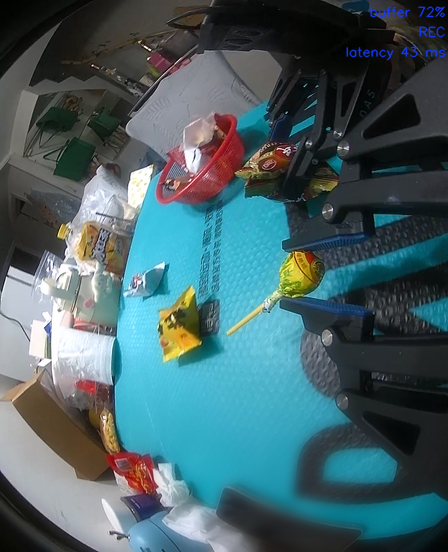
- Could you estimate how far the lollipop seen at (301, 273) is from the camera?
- around 10.5 cm
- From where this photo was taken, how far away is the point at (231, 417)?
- around 16.7 cm
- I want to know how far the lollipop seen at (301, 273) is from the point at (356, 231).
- around 4.3 cm
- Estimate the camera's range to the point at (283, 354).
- around 16.0 cm
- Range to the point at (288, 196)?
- around 15.0 cm
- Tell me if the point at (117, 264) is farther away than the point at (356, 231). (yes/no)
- yes
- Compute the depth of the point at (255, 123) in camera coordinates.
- around 30.3 cm
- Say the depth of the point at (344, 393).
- around 6.4 cm
